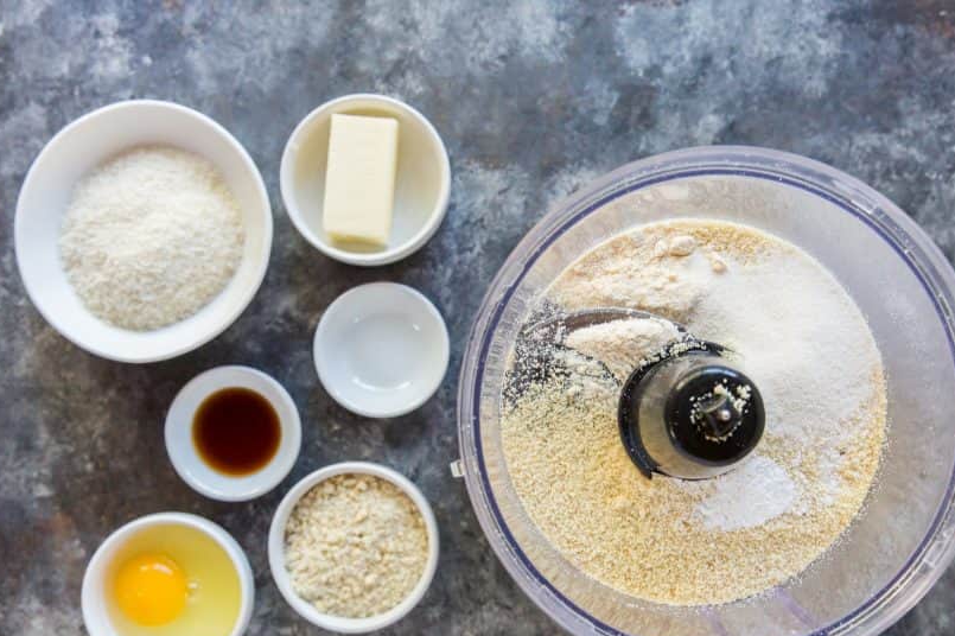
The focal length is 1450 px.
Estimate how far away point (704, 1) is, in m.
0.66
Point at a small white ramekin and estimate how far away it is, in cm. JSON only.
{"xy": [102, 606], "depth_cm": 64.3}
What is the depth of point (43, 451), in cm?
66.7
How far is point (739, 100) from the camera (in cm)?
65.6
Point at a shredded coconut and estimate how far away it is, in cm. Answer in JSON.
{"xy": [152, 239], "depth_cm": 63.3}
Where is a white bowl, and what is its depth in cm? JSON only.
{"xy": [89, 156], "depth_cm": 64.2}
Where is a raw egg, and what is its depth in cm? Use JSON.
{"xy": [173, 592], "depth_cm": 64.9}
